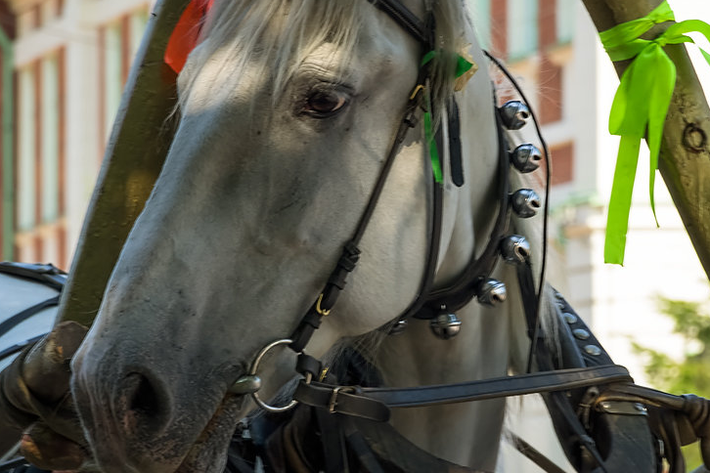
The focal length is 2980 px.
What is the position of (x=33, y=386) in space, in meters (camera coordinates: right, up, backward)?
(-0.52, -0.24, -4.79)

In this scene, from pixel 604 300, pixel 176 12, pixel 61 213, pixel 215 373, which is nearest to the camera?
pixel 215 373

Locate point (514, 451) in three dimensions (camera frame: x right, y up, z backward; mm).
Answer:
(353, -476, -6575)

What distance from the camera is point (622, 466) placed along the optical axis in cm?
478

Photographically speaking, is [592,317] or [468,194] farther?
[592,317]

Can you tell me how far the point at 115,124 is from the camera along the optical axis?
5193 mm

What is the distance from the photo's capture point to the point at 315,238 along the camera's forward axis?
430 centimetres

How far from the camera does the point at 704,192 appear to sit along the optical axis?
17.5ft

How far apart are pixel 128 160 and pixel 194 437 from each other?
105 centimetres

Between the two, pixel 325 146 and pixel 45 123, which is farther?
pixel 45 123

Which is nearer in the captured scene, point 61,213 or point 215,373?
point 215,373

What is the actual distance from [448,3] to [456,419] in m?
0.81

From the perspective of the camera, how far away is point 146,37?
518cm

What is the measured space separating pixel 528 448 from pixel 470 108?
53.1 inches

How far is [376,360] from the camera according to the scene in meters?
4.98

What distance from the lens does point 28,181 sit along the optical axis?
39607 mm

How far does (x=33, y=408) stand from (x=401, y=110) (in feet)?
2.66

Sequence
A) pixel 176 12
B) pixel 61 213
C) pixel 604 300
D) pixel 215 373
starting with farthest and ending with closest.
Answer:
1. pixel 61 213
2. pixel 604 300
3. pixel 176 12
4. pixel 215 373

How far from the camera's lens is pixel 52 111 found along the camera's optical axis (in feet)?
125

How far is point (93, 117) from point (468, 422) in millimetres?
30711

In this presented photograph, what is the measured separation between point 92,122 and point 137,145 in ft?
101

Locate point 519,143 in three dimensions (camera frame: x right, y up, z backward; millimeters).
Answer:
(286, 162, -5165)

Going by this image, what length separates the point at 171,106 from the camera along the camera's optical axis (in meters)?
5.13
